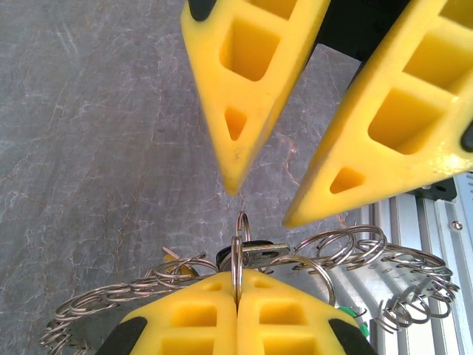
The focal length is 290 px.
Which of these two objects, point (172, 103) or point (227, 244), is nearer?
point (227, 244)

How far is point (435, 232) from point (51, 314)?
0.35m

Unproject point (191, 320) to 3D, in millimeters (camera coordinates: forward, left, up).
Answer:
(73, 11, -36)

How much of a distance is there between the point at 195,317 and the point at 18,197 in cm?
28.0

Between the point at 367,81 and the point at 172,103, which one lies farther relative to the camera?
the point at 172,103

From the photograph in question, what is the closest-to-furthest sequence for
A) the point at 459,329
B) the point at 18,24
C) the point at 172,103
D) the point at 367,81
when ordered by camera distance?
the point at 367,81 < the point at 459,329 < the point at 172,103 < the point at 18,24

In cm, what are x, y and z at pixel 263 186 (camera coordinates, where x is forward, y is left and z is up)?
(30.5, -3.2, -0.9)

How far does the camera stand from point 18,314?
217 millimetres

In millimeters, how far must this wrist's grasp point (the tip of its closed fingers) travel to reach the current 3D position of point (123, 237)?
194

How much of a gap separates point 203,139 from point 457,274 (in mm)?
285

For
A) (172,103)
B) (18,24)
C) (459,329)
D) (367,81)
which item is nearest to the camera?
(367,81)

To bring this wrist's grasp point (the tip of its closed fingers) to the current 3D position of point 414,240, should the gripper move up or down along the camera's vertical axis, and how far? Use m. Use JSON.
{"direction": "down", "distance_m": 0.027}

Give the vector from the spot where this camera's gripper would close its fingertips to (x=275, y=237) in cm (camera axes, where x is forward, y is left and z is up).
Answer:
(17.9, -3.9, -2.1)

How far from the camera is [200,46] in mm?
61

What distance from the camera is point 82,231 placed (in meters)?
0.26

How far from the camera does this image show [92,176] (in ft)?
0.97

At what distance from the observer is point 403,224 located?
29.3 centimetres

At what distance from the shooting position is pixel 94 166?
30.2cm

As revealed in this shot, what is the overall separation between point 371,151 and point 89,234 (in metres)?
0.26

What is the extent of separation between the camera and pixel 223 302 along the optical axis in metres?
0.07

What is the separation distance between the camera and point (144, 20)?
0.48 m

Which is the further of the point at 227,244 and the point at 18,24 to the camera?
the point at 18,24

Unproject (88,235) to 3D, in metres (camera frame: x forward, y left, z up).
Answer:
(0.258, 0.128, -0.051)

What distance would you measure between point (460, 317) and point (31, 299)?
0.35 metres

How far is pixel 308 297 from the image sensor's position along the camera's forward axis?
0.07m

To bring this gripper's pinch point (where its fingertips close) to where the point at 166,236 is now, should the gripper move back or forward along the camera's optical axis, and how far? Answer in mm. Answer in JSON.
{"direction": "forward", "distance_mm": 170}

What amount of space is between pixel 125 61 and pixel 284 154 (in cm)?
26.7
